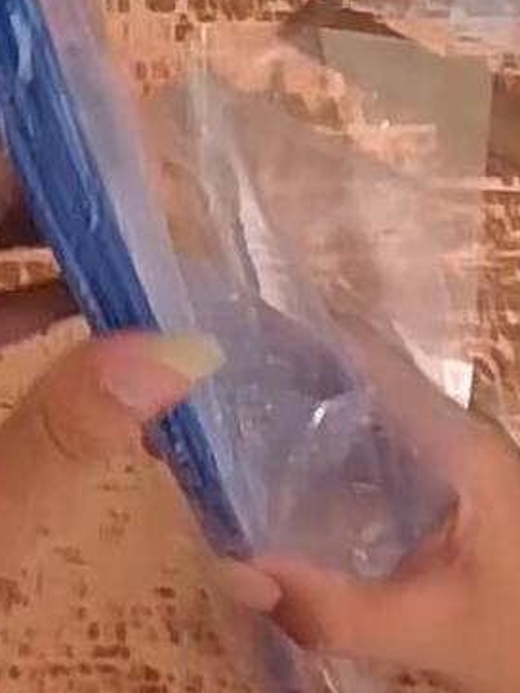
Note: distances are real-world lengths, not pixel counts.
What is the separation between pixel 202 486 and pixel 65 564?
199mm

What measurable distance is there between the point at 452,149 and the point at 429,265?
8.3 centimetres

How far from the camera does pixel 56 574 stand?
0.478 meters

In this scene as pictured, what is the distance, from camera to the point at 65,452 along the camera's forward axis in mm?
240

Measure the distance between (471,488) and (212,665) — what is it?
166mm

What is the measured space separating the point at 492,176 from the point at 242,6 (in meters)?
0.181

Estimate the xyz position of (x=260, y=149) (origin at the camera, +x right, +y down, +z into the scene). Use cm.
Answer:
(0.0, -10.6, 62.0)

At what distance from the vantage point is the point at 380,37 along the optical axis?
26.81 inches

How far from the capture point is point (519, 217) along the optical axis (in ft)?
2.003

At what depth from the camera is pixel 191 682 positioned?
465 millimetres

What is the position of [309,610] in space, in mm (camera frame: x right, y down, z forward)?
(13, 74, 338)

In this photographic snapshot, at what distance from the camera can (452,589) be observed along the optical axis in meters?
0.352

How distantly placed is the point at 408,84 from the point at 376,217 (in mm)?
101

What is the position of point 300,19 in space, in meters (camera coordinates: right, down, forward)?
(0.023, -0.193, 0.680)

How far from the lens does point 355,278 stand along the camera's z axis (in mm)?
581

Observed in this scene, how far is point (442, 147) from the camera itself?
63.6 cm

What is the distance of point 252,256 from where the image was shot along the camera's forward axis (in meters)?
0.311
